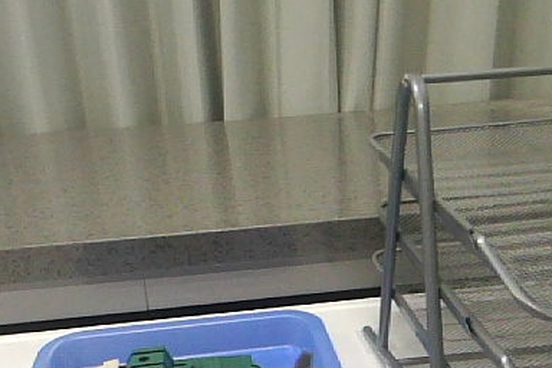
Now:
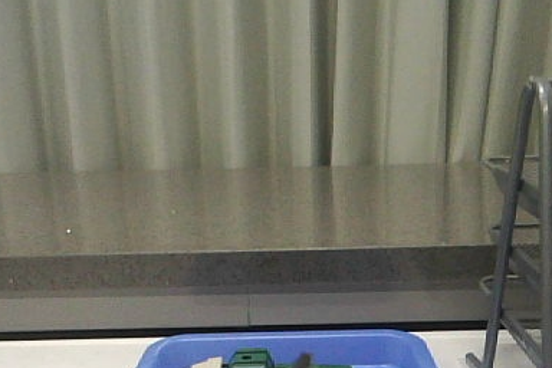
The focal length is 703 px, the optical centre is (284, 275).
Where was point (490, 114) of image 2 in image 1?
[380, 62]
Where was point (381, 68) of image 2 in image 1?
[269, 16]
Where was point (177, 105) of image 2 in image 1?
[55, 62]
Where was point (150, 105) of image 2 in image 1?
[24, 64]
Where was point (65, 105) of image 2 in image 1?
out of view
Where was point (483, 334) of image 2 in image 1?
[378, 304]
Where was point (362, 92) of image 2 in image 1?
[251, 42]
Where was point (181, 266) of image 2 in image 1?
[70, 256]
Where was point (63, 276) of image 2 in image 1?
out of view
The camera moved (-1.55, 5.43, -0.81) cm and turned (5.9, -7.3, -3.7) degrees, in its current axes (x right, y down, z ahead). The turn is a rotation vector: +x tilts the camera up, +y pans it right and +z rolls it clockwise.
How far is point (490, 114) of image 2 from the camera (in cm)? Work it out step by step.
In image 1: (380, 62)
Lens distortion: small
With the camera's turn undone = (380, 62) rotated by (-5.9, 7.3, 3.7) degrees = (481, 144)
Disparity in y = 144 − 114 = 30 px
Pixels from centre = 144 − 275 = -131 px
Depth = (focal length × move down − pixels from centre × move ahead) ÷ disparity = (703 × 5.43 − (-131) × (-0.81)) ÷ 30 = (3817.29 − 106.11) ÷ 30 = 3711.18 ÷ 30 = 123.7 cm
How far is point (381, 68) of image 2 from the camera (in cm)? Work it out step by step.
In image 1: (269, 16)
Lens distortion: small
With the camera's turn undone = (269, 16) rotated by (-5.9, 7.3, 3.7) degrees = (372, 97)
Disparity in y = 97 − 68 = 29 px
Pixels from centre = 97 − 275 = -178 px
Depth = (focal length × move down − pixels from centre × move ahead) ÷ disparity = (703 × 5.43 − (-178) × (-0.81)) ÷ 29 = (3817.29 − 144.18) ÷ 29 = 3673.11 ÷ 29 = 126.7 cm
